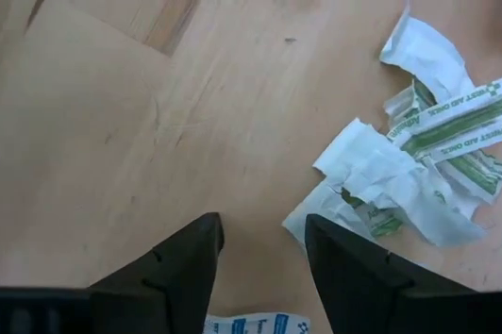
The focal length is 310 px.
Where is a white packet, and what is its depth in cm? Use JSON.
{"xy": [419, 50], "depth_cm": 11.2}
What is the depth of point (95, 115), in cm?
10.1
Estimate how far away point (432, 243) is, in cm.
11.9
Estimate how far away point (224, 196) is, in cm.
10.8
